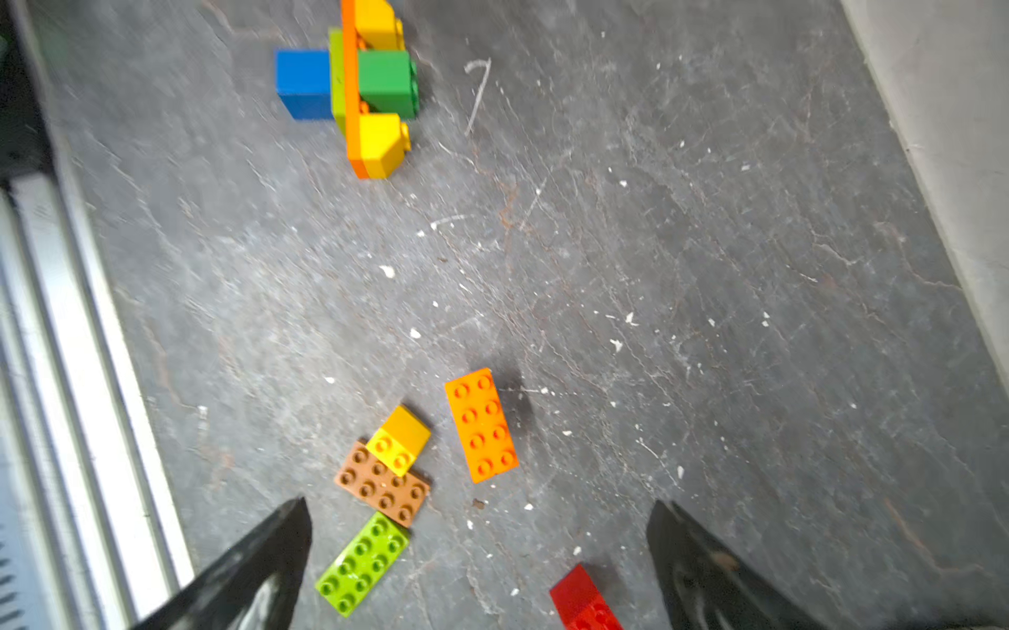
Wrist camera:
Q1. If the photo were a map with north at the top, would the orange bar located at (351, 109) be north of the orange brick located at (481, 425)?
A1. yes

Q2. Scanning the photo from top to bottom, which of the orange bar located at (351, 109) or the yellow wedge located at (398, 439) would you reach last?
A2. the yellow wedge

